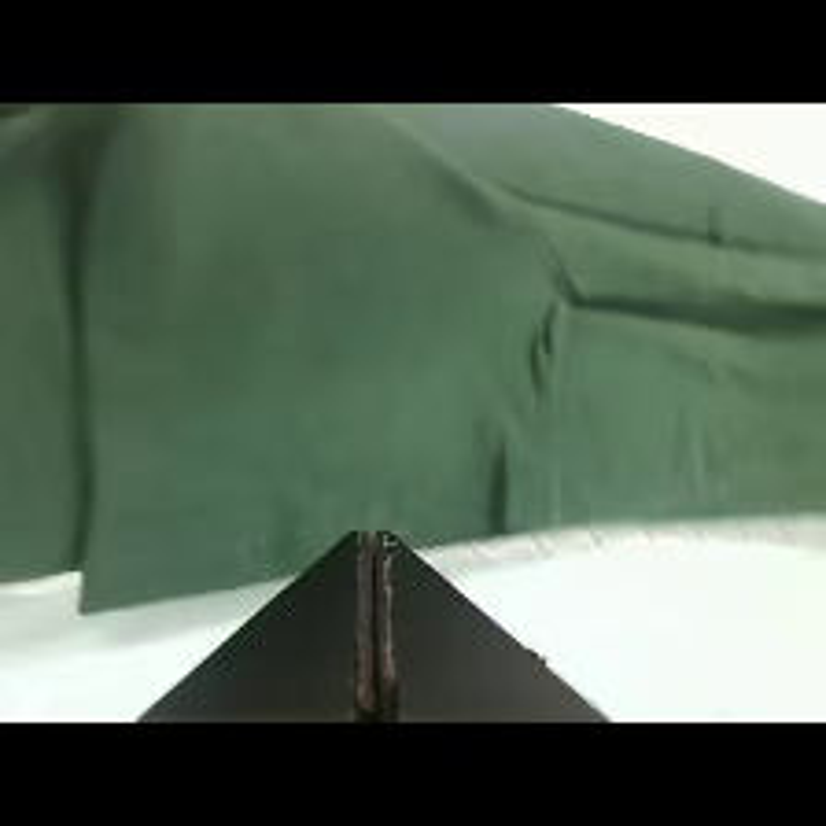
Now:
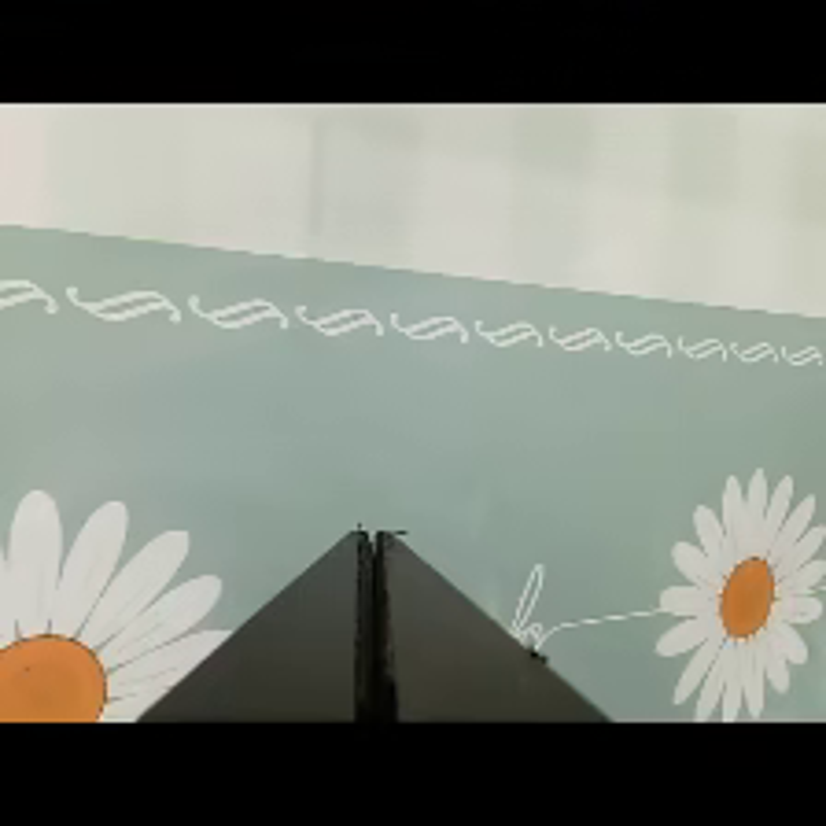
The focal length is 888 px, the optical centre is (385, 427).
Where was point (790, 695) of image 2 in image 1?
out of view
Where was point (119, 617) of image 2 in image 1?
out of view
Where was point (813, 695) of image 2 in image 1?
out of view
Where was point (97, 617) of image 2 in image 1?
out of view
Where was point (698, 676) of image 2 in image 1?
out of view
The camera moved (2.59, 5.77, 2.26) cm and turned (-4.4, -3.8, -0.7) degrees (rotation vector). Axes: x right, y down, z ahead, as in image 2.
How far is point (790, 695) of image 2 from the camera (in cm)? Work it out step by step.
Same point in image 1: out of view, so can't triangulate
Depth by eye: about 42.9 cm
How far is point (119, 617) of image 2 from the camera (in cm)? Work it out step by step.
Same point in image 1: out of view, so can't triangulate
Depth by eye: about 26.1 cm
